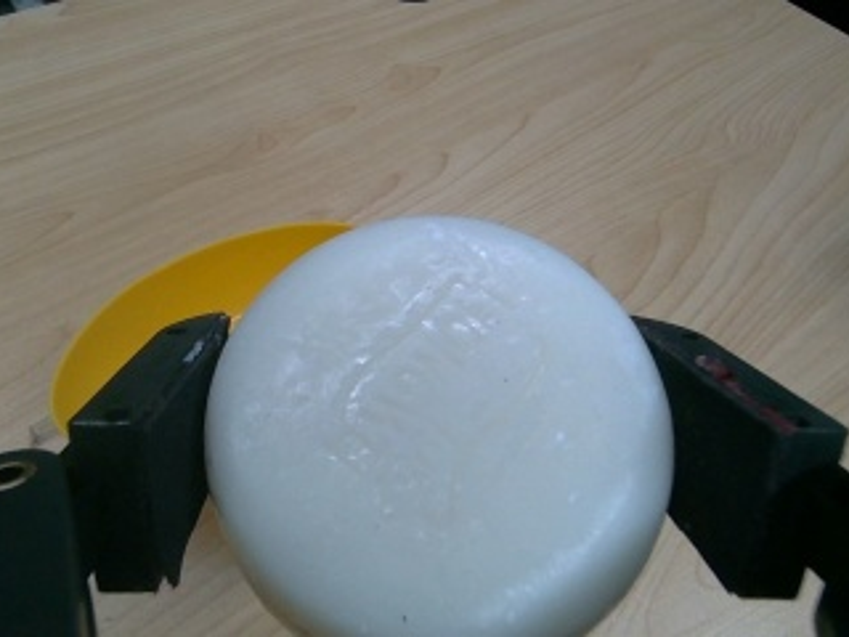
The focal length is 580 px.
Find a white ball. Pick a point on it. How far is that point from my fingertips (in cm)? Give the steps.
Where the fingertips would meet: at (415, 357), depth ≈ 11.4 cm
White ball: at (439, 418), depth ≈ 7.3 cm
Forward = object depth − fingertip depth = 7.3 − 11.4 = -4.1 cm
Right of the fingertips ≈ 0.0 cm
Down from the fingertips ≈ 0.5 cm
Total distance = √(forward² + right² + down²) = √((-4.1)² + 0.0² + 0.5²) = 4.1 cm
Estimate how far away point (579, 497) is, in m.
0.07
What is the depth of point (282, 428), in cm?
7.4
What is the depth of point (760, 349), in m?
0.27
